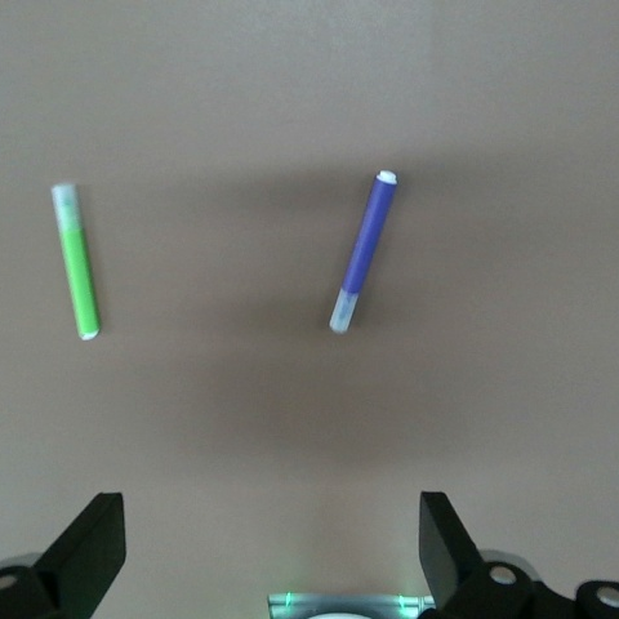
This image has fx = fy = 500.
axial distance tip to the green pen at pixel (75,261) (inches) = 9.8
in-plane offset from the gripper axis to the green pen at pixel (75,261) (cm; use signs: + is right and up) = -17.7, 8.5
